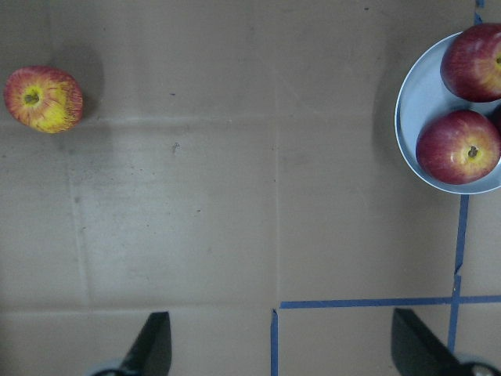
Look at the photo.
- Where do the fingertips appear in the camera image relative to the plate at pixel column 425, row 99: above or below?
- Below.
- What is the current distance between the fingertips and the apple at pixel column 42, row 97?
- Roughly 0.338 m.
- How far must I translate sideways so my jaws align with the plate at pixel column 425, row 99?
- 0.187 m right.
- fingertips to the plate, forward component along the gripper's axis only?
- Roughly 0.270 m.
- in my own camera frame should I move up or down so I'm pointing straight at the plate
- Up.
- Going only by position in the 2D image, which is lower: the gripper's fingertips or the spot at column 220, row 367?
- The spot at column 220, row 367.
